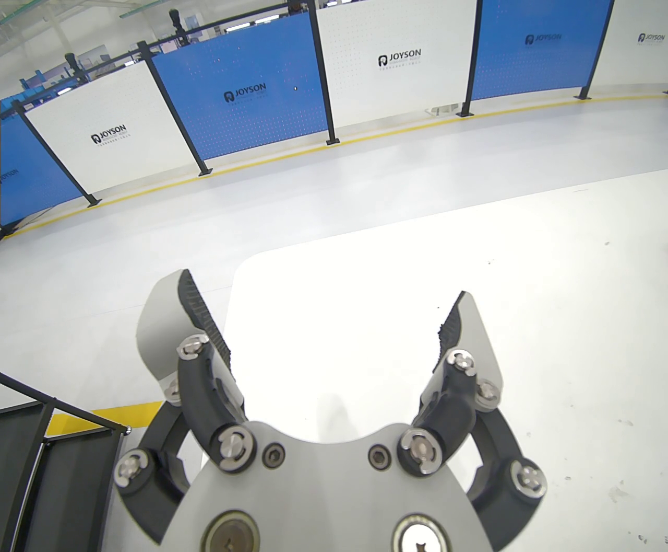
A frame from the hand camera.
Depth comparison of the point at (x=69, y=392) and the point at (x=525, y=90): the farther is the point at (x=525, y=90).
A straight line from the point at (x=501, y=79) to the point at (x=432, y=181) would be 1.53 m long.
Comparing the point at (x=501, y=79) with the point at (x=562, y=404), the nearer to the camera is the point at (x=562, y=404).
